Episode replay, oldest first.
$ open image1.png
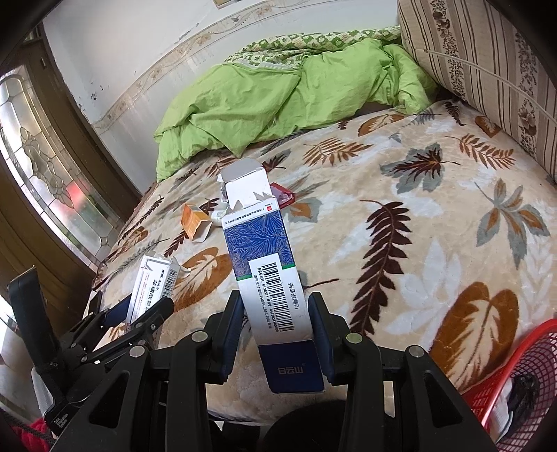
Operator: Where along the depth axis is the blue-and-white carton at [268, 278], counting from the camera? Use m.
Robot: approximately 0.107m
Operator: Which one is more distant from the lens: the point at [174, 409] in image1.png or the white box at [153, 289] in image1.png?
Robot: the white box at [153, 289] in image1.png
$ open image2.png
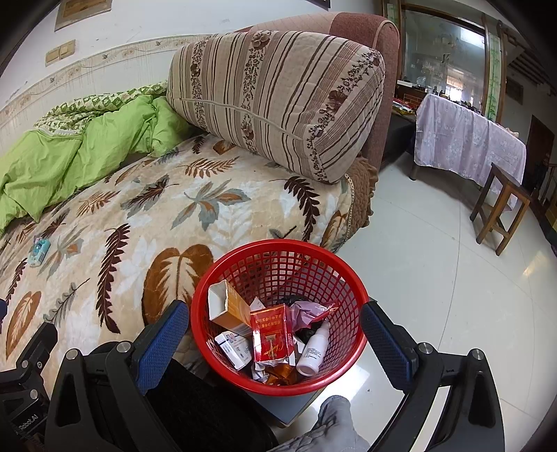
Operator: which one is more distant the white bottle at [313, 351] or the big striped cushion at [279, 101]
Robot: the big striped cushion
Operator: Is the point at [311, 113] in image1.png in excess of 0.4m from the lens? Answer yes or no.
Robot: yes
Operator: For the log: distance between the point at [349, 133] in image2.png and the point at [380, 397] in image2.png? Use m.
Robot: approximately 0.736m
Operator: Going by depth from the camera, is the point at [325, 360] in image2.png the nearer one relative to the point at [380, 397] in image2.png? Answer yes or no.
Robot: yes
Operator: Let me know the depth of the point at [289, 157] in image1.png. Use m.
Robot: approximately 0.492m
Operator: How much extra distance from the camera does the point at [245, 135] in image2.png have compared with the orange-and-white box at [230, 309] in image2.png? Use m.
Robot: approximately 0.307m
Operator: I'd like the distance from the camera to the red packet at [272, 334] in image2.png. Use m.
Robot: approximately 0.271m
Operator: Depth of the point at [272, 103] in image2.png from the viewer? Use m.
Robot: approximately 0.400m
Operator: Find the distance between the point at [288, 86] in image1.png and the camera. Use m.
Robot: approximately 0.539m
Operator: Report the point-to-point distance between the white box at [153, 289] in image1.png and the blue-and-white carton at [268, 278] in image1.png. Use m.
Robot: approximately 0.146m
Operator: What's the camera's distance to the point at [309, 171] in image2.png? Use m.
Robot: approximately 0.436m
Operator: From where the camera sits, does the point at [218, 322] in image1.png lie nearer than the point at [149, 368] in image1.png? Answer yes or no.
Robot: no
